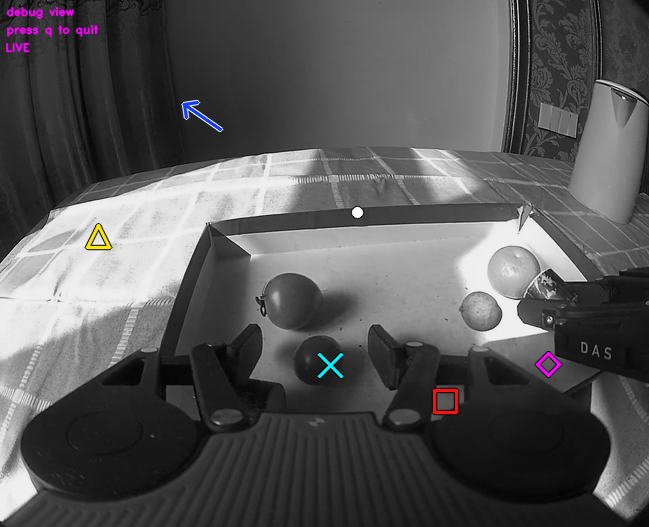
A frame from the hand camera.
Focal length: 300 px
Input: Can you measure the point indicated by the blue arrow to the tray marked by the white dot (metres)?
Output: 1.090
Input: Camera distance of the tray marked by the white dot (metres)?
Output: 0.251
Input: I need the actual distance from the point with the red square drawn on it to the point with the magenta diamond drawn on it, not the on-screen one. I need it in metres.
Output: 0.086
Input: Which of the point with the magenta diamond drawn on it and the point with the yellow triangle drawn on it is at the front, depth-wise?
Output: point with the magenta diamond drawn on it
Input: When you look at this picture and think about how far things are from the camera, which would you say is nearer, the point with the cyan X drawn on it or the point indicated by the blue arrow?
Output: point with the cyan X drawn on it
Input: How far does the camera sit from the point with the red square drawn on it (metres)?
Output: 0.139
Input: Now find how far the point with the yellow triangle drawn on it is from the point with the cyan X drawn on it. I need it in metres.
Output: 0.326
